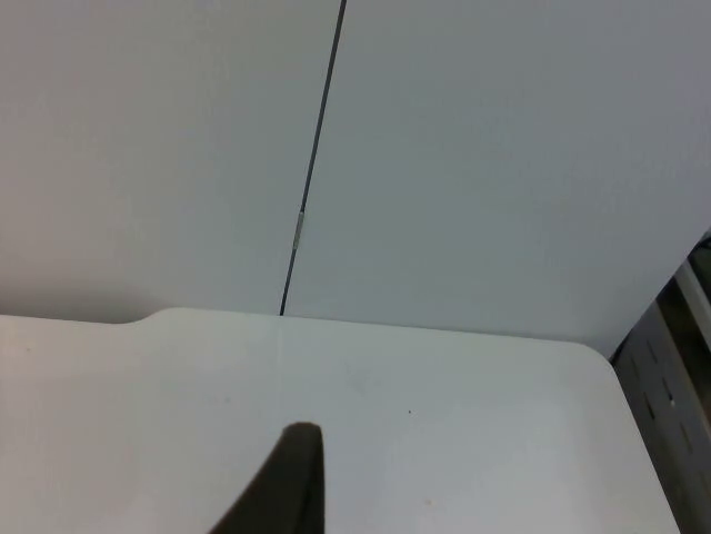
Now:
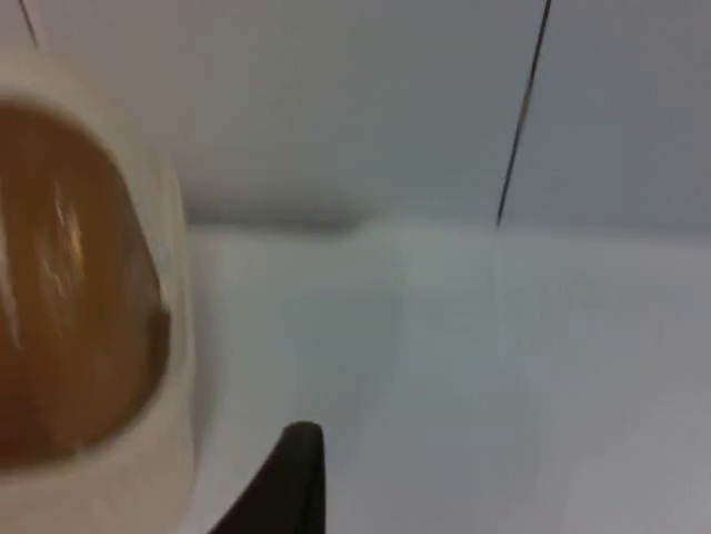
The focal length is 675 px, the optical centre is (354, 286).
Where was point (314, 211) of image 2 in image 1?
[106, 289]
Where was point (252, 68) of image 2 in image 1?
[39, 162]
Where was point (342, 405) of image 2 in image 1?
[118, 492]
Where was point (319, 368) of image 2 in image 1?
[97, 454]
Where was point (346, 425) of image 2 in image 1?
[119, 513]
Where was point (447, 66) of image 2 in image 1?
[231, 176]
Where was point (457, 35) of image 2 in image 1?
[238, 152]
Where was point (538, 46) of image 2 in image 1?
[310, 168]
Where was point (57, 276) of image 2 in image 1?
out of view
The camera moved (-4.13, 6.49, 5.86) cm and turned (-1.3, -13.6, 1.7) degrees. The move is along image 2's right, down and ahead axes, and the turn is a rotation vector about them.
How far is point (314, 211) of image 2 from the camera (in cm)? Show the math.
In image 1: (106, 289)
Lens distortion: small
Without the rotation = (106, 289) rotated by (1.3, 13.6, -1.7) degrees = (276, 279)
Shift in y = 279 - 211 = 68 px
Pixels from centre = 279 - 286 = -7 px
Depth = (focal length * move down - pixels from centre * move ahead) / shift = (675 * 6.49 - (-7) * 5.86) / 68 = (4380.75 - (-41.02)) / 68 = 4421.77 / 68 = 65.0 cm
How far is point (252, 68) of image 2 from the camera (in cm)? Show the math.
In image 1: (39, 162)
Lens distortion: small
Without the rotation = (39, 162) rotated by (1.3, 13.6, -1.7) degrees = (213, 163)
Shift in y = 163 - 68 = 95 px
Pixels from centre = 163 - 286 = -123 px
Depth = (focal length * move down - pixels from centre * move ahead) / shift = (675 * 6.49 - (-123) * 5.86) / 95 = (4380.75 - (-720.78)) / 95 = 5101.53 / 95 = 53.7 cm
